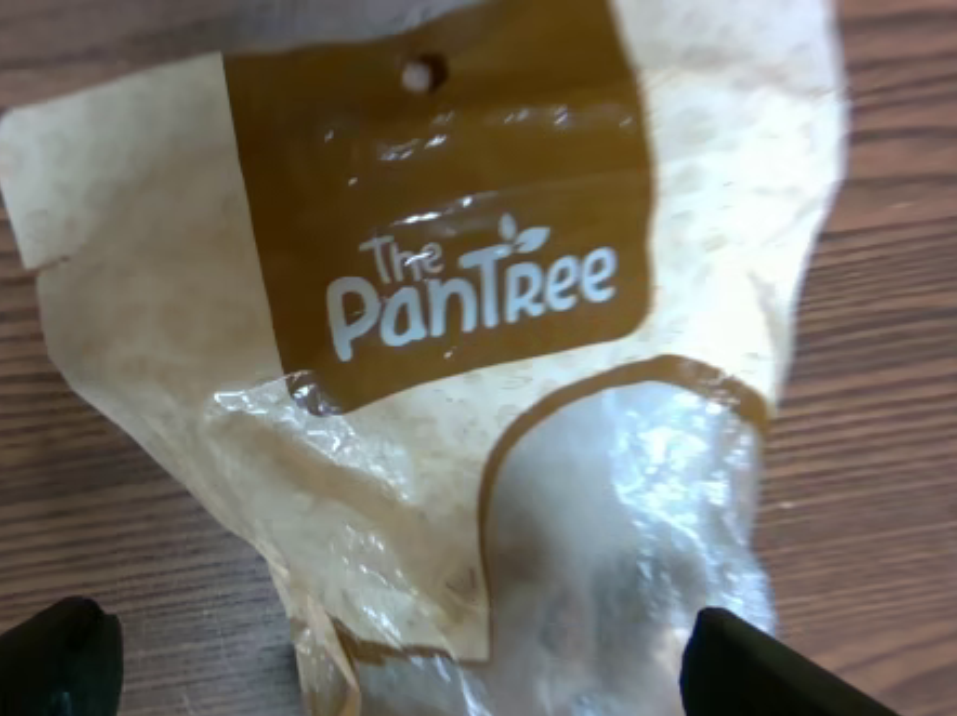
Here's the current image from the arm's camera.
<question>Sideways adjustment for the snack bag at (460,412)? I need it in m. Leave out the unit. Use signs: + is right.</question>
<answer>0.012</answer>
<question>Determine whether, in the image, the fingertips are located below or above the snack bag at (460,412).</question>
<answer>below</answer>
